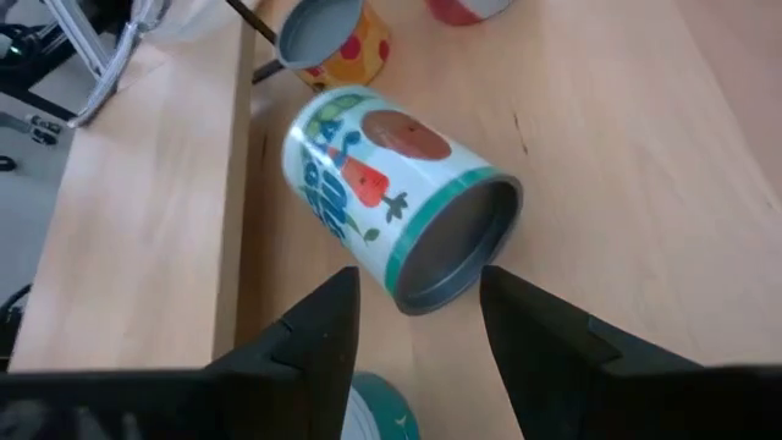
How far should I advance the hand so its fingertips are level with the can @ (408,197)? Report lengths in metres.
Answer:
Approximately 0.027 metres.
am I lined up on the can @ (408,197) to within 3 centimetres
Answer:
Yep.
